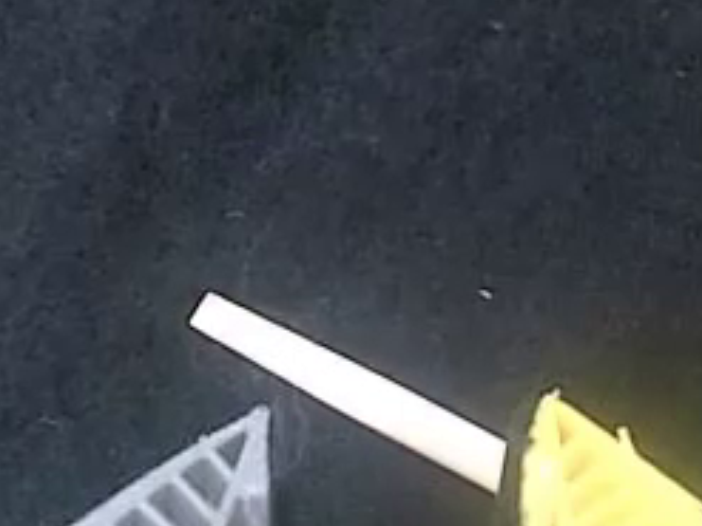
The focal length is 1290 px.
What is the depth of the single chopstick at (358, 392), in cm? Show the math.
Actual size ~ 4.0 cm
Edges: (194, 308), (502, 467)
Size in pixels = sqrt((502 - 194)**2 + (467 - 308)**2) = 347 px
Depth = focal length * actual size / size in pixels = 1290 * 4.0 / 347 = 14.9 cm
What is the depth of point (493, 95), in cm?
15.1
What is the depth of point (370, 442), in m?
0.151
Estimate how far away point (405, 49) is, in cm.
15.1
